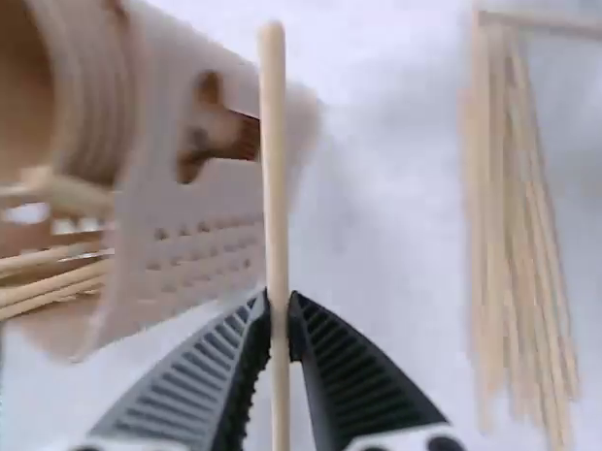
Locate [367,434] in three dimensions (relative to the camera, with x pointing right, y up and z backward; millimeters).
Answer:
(12, -39, -81)

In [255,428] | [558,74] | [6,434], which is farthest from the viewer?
[6,434]

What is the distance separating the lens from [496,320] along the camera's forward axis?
0.833 feet

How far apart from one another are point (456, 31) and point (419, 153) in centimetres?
6.8

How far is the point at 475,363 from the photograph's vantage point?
0.856 feet

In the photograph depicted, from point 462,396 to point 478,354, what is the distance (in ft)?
0.094

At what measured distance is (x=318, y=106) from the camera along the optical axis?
0.274 meters

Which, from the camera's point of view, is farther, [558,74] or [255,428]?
[255,428]

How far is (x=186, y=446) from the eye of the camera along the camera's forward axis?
77 mm

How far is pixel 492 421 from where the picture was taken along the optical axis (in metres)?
0.262

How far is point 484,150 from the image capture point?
244 millimetres

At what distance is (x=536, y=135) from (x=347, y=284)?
138mm

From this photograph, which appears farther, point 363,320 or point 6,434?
point 6,434

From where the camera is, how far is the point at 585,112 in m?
0.227

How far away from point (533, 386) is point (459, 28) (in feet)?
0.673

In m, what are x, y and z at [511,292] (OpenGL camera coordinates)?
(0.119, -0.038, -0.249)

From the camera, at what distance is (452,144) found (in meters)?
0.249
